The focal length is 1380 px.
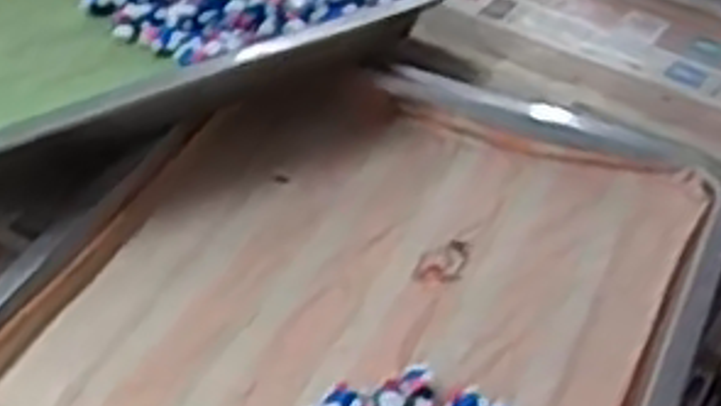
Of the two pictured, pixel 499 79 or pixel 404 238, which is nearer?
pixel 404 238

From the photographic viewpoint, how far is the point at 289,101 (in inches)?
26.49

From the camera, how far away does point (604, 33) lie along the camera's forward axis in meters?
0.720

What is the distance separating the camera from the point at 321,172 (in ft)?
2.141

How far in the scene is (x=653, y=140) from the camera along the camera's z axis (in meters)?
0.658

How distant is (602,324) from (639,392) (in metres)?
0.055

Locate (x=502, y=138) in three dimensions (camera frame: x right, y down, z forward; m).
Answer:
(0.068, -0.031, 0.668)

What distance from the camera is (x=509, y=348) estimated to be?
57.1 cm

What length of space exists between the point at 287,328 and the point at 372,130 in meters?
0.132

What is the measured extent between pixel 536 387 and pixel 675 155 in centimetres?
15.9

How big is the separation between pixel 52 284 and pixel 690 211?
0.283 metres

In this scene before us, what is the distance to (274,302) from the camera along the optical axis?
589 mm

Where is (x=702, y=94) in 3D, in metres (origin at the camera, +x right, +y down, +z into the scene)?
(0.166, -0.053, 0.686)

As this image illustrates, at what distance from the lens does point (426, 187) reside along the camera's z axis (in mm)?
644

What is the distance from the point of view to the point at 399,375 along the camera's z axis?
539 mm

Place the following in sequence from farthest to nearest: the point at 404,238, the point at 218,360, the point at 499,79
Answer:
the point at 499,79, the point at 404,238, the point at 218,360

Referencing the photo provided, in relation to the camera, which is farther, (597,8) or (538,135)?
(597,8)

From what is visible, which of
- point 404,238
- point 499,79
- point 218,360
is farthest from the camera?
point 499,79

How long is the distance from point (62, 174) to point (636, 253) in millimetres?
259

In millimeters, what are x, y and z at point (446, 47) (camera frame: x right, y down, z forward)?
(42, -77, 691)

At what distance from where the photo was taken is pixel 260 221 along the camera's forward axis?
2.044ft

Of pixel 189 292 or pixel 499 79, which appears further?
pixel 499 79
